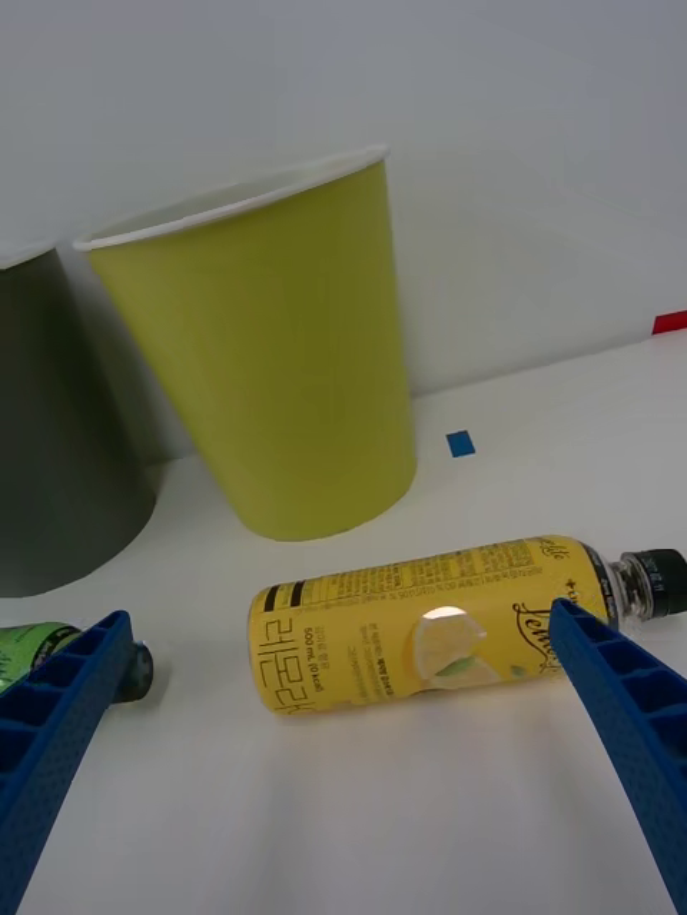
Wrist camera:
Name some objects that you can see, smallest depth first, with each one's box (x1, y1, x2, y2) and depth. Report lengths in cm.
1. yellow plastic bottle: [249, 536, 687, 715]; 24.8 cm
2. green bottle: [0, 622, 153, 702]; 29.4 cm
3. yellow-green paper cup: [74, 147, 415, 540]; 31.0 cm
4. dark gray paper cup: [0, 250, 155, 598]; 42.1 cm

